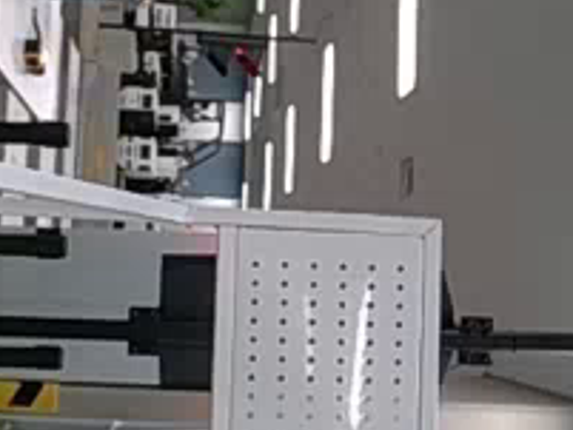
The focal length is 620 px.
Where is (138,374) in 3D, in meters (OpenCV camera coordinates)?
(-0.530, 0.570, 2.123)

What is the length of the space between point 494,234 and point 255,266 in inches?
113.70

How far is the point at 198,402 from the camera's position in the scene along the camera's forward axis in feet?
7.06

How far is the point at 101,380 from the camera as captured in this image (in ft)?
6.88

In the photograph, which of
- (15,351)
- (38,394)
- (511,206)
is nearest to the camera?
(15,351)

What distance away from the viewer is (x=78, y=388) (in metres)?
2.08

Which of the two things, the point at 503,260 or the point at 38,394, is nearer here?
the point at 38,394

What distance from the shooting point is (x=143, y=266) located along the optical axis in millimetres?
2131

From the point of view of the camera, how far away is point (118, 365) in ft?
6.93

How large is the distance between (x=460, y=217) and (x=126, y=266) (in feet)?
6.94

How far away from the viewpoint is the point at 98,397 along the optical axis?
2089mm

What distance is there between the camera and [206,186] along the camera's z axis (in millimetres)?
9327

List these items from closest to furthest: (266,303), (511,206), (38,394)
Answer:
(266,303), (38,394), (511,206)

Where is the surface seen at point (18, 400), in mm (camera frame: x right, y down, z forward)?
(-924, 640, 1981)

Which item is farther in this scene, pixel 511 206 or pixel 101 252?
pixel 511 206

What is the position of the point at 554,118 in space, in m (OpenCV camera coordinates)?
(1.125, -0.409, 2.891)

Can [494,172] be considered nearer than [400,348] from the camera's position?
No

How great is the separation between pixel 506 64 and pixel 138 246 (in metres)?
2.17

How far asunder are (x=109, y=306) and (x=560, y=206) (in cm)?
188.6

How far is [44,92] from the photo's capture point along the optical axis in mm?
1672

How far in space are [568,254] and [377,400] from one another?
7.743ft

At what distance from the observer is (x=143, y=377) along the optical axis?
2128 mm

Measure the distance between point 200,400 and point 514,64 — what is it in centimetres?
225.2
